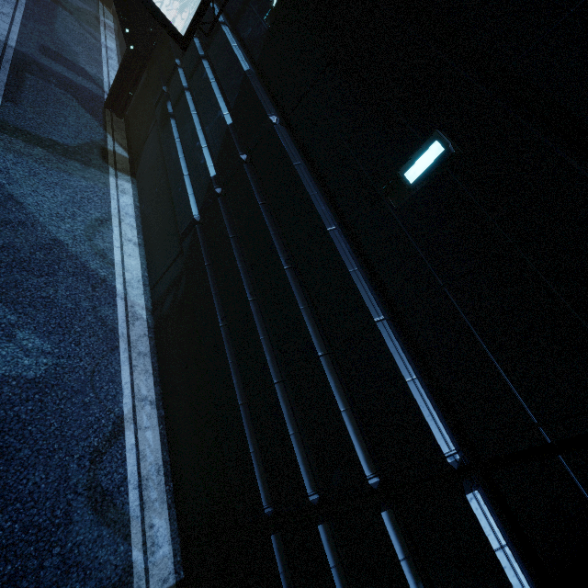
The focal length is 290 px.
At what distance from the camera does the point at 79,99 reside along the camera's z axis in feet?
36.9

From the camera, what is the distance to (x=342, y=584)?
3.38 metres

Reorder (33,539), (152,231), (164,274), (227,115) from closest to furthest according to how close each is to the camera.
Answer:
(33,539)
(227,115)
(164,274)
(152,231)

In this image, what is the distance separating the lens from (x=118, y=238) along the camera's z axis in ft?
29.2

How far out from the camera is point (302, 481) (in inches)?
153

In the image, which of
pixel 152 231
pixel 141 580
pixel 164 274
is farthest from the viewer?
pixel 152 231

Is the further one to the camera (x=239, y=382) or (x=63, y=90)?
(x=63, y=90)

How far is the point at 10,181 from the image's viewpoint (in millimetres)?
7570

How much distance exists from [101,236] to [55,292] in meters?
2.36

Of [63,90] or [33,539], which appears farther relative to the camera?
[63,90]

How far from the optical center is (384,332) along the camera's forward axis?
3465mm

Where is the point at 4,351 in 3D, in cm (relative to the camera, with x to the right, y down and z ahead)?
(-553, 110, 561)

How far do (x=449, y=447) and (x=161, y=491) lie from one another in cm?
595

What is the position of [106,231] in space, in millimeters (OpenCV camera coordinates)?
(-5577, -1841, 8727)

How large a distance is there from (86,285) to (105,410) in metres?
3.20

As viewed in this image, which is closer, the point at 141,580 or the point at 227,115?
the point at 141,580

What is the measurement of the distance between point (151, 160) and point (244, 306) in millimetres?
7938

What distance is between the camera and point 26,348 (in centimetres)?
587

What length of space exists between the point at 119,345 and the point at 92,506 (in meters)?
3.24

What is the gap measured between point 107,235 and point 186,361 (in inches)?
193

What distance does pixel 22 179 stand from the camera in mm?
7824

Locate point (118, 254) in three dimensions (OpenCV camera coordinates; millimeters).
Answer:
(-5116, -1141, 8594)

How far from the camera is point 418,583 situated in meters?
2.89
